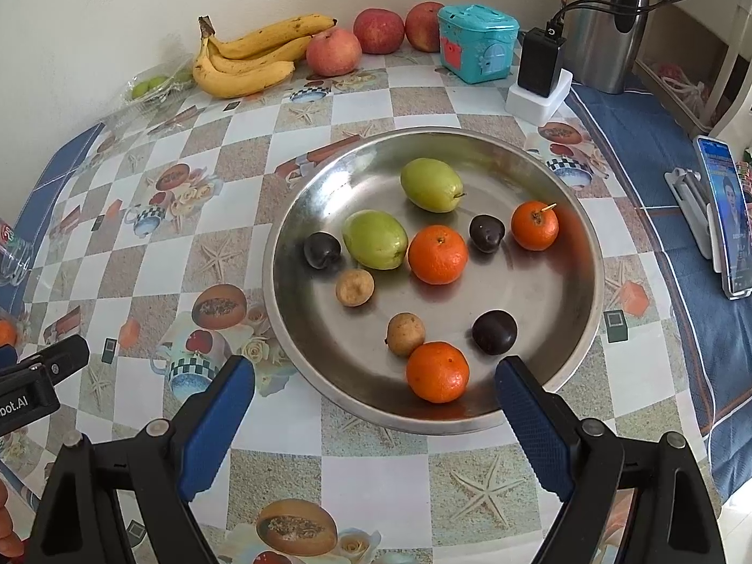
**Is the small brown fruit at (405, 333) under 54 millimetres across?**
yep

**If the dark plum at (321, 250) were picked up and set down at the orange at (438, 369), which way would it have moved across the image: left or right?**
right

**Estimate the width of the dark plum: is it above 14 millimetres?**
yep

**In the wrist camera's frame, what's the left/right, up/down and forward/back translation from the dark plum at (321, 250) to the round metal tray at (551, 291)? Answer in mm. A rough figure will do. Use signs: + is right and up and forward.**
(165, -29, -23)

